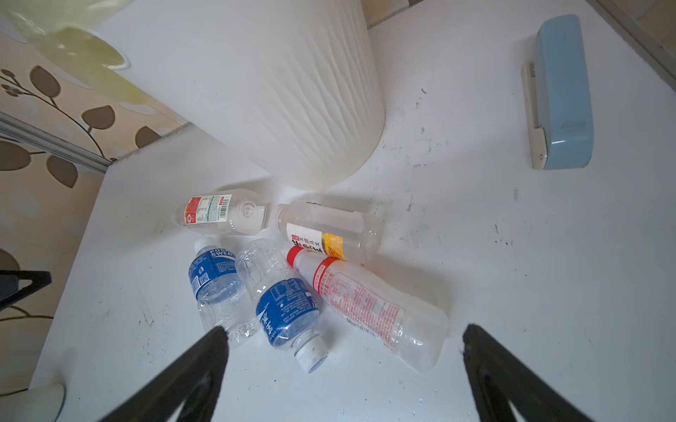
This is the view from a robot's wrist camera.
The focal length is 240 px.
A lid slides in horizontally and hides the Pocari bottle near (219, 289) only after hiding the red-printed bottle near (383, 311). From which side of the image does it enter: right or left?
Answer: right
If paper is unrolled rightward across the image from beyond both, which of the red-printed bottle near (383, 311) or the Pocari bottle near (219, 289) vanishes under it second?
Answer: the red-printed bottle
